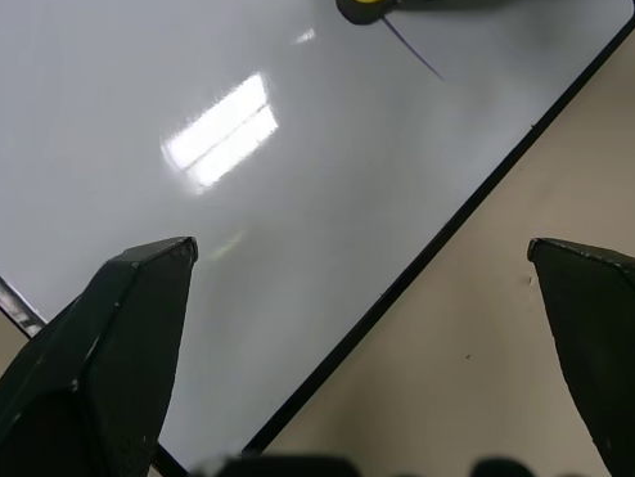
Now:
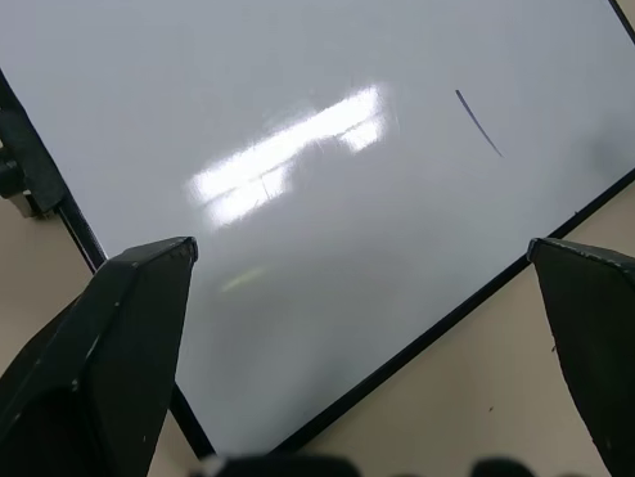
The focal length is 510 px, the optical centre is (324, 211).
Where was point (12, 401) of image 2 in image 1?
on the gripper
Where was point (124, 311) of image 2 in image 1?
on the gripper
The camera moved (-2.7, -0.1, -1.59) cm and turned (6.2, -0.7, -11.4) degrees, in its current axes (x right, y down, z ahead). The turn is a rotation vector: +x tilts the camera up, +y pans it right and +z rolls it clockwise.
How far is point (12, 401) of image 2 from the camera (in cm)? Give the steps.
Match in image 1: it moves with the camera, so can't triangulate
Estimated depth ≈ 5.6 cm
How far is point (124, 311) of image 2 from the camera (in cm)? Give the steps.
Match in image 1: it moves with the camera, so can't triangulate
Estimated depth ≈ 6.7 cm
